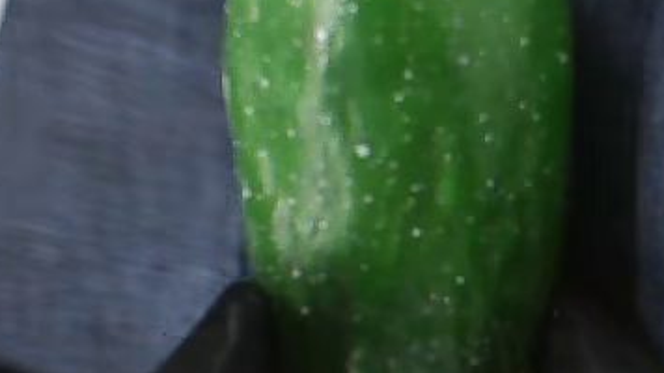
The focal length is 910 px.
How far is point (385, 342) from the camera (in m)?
0.101
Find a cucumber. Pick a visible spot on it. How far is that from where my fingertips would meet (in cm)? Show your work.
Where the fingertips would meet: at (400, 344), depth ≈ 12.1 cm
Cucumber: at (396, 168), depth ≈ 9.7 cm
Ahead = object depth - fingertip depth = 9.7 - 12.1 = -2.4 cm
Right of the fingertips ≈ 0.0 cm
Down from the fingertips ≈ -2.4 cm
Total distance = sqrt(ahead^2 + right^2 + down^2) = sqrt((-2.4)^2 + 0.0^2 + (-2.4)^2) = 3.4 cm
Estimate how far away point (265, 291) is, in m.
0.110
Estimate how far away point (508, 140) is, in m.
0.099
